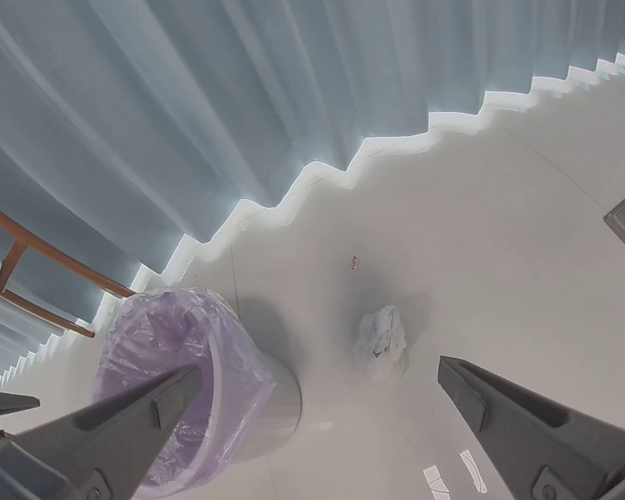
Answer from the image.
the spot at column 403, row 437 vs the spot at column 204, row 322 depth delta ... 0.06 m
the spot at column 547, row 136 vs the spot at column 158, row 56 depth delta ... 0.16 m
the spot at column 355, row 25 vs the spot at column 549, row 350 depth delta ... 0.12 m
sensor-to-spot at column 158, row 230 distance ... 0.65 m
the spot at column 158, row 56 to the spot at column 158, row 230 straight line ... 0.45 m
